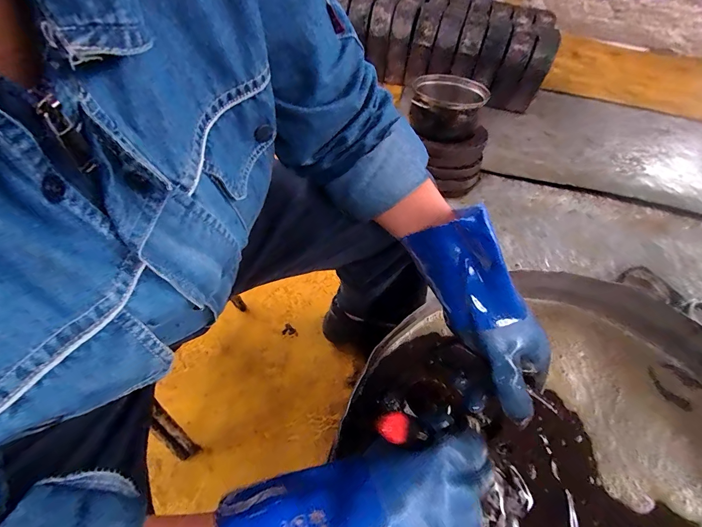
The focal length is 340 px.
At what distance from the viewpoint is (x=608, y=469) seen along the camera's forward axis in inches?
14.77

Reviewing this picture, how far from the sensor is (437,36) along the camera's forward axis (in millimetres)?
1291

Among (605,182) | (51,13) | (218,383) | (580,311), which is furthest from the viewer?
(605,182)

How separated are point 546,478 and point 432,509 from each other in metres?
0.218

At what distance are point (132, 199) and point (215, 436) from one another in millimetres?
601

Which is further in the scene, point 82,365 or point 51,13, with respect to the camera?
point 82,365

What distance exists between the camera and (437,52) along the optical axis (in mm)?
1317

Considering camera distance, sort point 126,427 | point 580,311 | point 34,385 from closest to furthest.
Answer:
point 34,385 → point 126,427 → point 580,311

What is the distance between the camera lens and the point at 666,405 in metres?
0.419

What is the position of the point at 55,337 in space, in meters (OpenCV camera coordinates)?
(-0.139, 0.035, 0.160)

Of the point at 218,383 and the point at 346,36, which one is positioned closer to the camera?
the point at 346,36

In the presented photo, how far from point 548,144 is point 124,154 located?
1.391 metres

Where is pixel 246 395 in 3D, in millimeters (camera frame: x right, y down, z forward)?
(-214, 269, 690)

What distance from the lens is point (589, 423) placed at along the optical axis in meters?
0.404

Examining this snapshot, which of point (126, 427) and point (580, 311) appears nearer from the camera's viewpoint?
point (126, 427)

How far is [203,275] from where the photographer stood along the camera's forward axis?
23.2 centimetres

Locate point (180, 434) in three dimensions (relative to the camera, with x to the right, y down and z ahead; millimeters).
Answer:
(-281, 280, 555)

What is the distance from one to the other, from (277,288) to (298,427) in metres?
0.324

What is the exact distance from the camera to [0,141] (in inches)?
4.85

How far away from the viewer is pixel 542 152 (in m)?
1.193

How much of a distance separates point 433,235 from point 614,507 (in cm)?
34.9

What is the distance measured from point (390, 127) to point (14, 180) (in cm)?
26.9

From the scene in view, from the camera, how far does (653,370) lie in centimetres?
44.1
